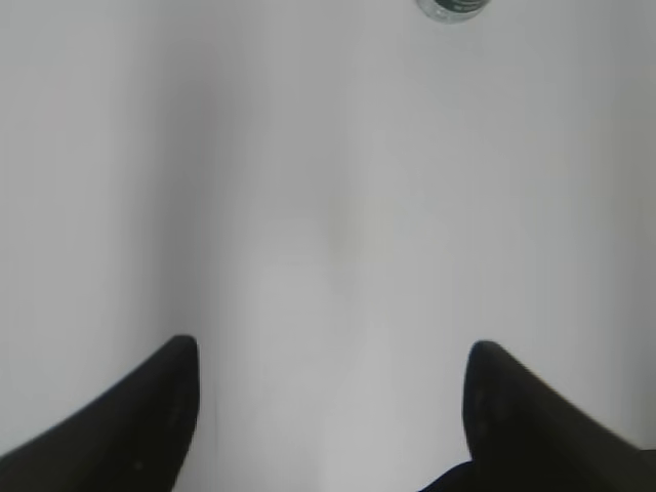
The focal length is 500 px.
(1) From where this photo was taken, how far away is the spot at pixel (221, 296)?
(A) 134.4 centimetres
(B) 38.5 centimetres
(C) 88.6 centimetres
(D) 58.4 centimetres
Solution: B
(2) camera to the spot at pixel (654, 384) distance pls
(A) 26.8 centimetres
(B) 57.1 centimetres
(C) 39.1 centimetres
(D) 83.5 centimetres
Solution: C
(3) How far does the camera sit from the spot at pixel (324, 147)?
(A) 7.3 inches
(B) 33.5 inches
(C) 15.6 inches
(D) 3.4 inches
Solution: C
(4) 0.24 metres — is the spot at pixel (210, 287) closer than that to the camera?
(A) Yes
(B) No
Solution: B
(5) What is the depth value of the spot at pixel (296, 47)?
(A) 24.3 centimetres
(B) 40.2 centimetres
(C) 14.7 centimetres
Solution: B
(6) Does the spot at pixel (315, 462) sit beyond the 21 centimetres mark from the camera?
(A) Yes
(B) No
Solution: A
